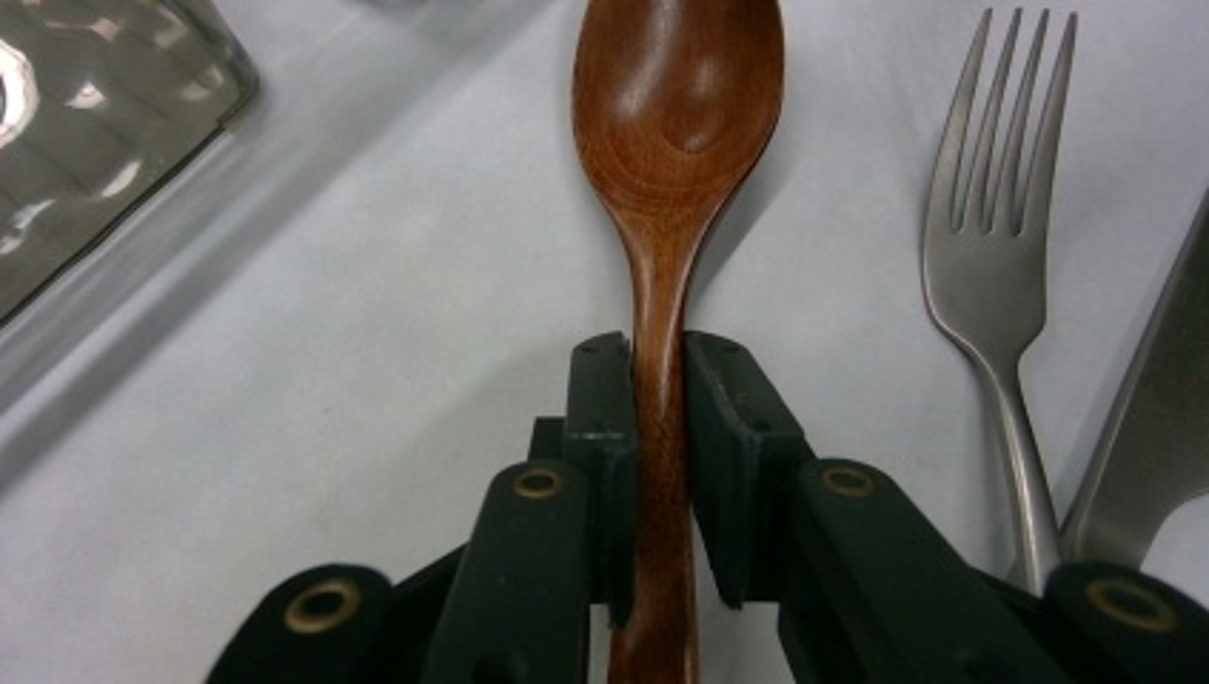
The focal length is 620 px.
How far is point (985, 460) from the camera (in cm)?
11.4
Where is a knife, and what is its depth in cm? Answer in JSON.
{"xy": [1147, 471], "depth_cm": 11.2}
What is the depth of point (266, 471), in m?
0.107
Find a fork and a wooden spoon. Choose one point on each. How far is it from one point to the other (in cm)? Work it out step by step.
Fork: pixel (985, 235), depth ~ 12.2 cm
Wooden spoon: pixel (682, 58), depth ~ 10.4 cm
Offset across the image ~ 6.8 cm
Depth offset = 12.2 - 10.4 = 1.8 cm
Total distance = sqrt(offset across the image**2 + depth offset**2) = sqrt(6.8**2 + 1.8**2) = 7.0 cm
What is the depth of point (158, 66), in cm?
10.4
